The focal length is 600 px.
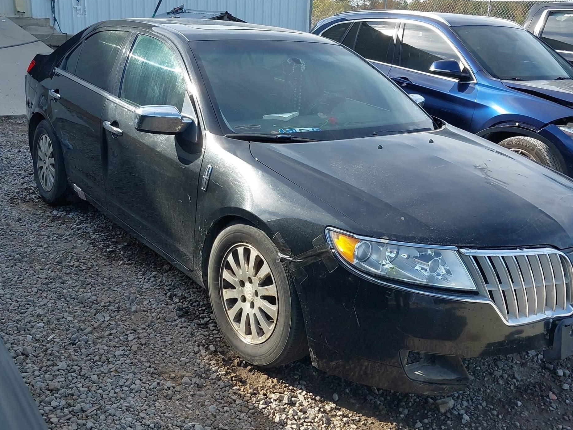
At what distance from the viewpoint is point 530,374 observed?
3.10 meters

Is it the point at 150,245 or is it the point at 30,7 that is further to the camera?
the point at 30,7

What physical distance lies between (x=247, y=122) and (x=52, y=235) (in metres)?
2.09

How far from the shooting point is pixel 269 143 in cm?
309

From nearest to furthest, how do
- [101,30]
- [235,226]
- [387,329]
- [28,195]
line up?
[387,329] < [235,226] < [101,30] < [28,195]

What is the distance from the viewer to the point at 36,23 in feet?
37.8

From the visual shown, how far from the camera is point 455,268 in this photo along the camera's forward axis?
2394 mm

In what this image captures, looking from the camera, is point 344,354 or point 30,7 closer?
point 344,354

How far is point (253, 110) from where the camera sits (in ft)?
11.0

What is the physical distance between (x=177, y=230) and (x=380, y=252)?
135 centimetres

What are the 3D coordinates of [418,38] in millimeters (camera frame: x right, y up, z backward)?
(1372, 1840, -6238)

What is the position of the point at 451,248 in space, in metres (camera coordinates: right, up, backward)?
(0.66, -0.14, -2.42)

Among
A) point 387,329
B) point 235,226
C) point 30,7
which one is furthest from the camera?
point 30,7

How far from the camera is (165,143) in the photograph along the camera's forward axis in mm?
3414

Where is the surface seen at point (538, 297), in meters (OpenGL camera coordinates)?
(1.03, -0.34, -2.48)

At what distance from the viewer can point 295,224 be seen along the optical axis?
2.58m

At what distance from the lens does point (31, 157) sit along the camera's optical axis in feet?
19.1

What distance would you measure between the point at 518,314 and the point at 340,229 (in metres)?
0.79

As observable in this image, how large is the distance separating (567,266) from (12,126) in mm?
7415

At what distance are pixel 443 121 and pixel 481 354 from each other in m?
2.18

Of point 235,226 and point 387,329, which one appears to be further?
point 235,226

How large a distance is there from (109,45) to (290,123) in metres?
1.73

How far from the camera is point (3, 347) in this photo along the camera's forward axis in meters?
1.22
